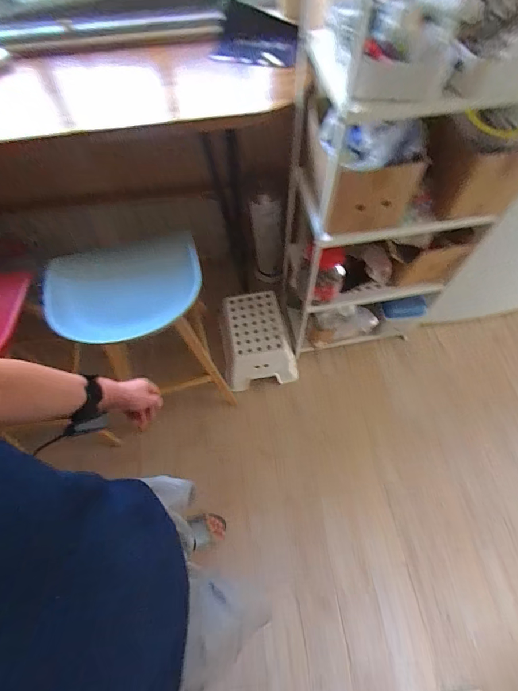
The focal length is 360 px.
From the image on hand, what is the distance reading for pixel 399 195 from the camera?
0.94m

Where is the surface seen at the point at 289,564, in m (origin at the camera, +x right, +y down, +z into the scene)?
(0.127, 0.907, 1.472)

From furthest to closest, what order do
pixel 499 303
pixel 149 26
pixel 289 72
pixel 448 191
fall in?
1. pixel 499 303
2. pixel 149 26
3. pixel 289 72
4. pixel 448 191

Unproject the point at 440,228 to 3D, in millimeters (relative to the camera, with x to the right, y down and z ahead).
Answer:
(558, -359, 1091)

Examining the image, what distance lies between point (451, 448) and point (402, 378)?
15.47 inches

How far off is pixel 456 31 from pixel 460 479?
1.65 m

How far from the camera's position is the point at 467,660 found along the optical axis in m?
1.22

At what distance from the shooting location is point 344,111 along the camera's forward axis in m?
0.73

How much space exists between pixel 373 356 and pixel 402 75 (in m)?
1.23

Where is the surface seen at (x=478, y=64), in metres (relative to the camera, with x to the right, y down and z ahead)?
(0.413, -0.527, 0.667)

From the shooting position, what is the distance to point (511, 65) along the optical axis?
0.68m

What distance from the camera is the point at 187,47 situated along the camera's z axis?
4.073 feet

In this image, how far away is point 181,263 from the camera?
1.16 meters

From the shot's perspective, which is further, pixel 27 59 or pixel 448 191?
pixel 27 59

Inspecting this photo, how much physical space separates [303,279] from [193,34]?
0.98m

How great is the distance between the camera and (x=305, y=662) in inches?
50.69

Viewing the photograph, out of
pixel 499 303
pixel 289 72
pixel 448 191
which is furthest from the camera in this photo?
pixel 499 303

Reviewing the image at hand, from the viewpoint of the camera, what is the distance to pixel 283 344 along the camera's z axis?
158.6 cm

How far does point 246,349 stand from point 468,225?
940 mm

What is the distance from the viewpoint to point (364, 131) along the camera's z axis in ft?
2.77

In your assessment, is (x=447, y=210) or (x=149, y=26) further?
(x=149, y=26)

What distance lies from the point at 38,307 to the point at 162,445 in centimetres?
81.7
